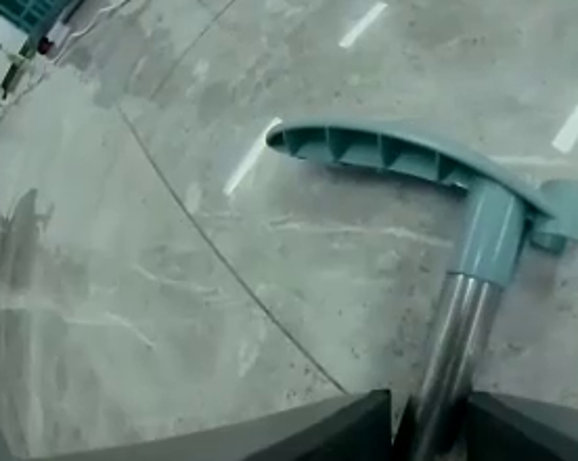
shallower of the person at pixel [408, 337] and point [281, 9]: Not in frame
dustpan pole pixel: [455, 315]
point [262, 273] observed depth (cm): 15.4
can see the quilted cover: False
